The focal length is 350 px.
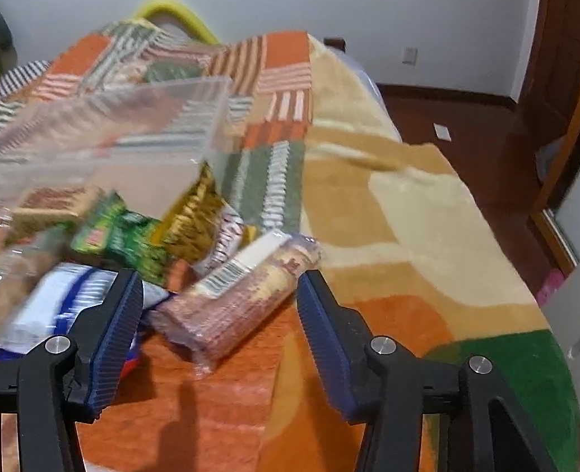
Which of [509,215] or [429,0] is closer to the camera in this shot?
[509,215]

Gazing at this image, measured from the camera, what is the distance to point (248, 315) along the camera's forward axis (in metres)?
0.187

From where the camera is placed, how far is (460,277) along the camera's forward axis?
0.749 ft

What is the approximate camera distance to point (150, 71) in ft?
1.876

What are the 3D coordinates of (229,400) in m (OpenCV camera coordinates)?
(-0.026, 0.082, 0.156)

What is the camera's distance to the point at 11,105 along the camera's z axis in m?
0.533

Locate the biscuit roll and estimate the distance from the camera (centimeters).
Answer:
(238, 298), 19.1 centimeters

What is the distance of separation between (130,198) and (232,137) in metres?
0.168

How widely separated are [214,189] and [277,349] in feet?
0.368

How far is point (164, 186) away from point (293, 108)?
366mm

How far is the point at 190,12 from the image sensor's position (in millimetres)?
1312

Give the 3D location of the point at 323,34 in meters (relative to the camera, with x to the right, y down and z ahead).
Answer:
(0.206, -0.966, 1.494)

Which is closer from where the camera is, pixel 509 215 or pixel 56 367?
pixel 56 367

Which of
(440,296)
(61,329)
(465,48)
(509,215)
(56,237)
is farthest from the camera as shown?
(465,48)

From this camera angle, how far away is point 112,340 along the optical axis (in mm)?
78

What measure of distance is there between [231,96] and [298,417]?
55.9cm

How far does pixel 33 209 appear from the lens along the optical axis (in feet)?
0.651

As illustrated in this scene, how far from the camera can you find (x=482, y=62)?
65.47 inches
